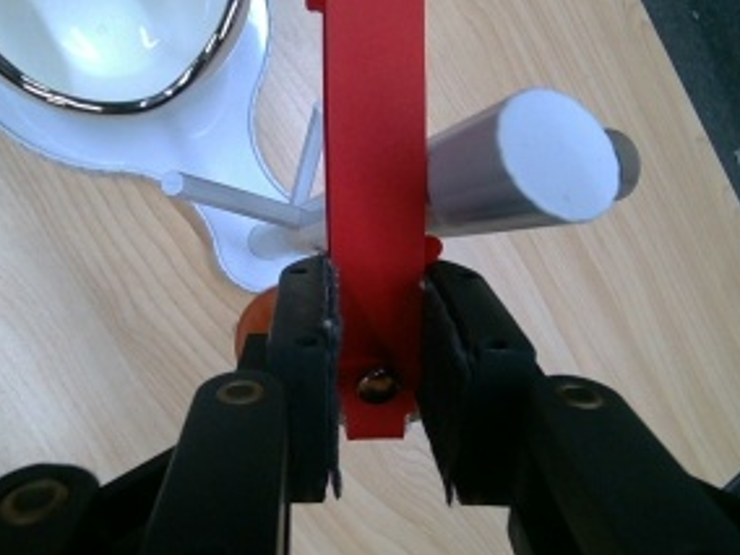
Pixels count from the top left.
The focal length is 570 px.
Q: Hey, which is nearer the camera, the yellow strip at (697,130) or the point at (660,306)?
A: I can't spot any yellow strip.
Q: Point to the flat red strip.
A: (373,170)
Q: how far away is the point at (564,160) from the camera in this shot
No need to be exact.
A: 4 in
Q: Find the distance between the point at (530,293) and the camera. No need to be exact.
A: 15 in
